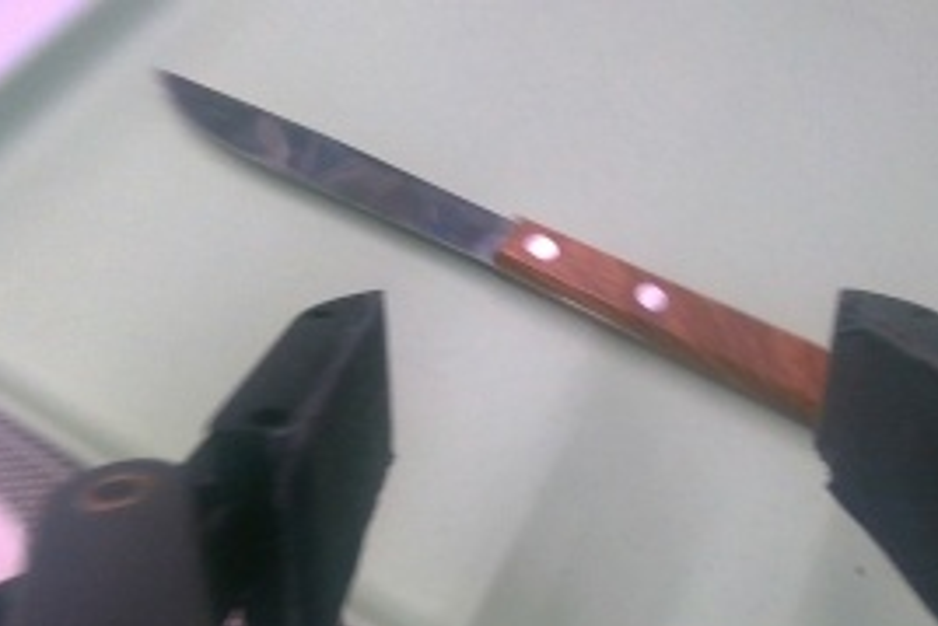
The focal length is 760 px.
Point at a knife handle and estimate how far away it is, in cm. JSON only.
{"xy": [687, 323], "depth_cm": 16.1}
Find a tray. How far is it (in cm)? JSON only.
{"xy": [932, 152], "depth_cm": 19.4}
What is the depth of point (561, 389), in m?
0.165
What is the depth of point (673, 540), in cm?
15.2
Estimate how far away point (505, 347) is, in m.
0.170
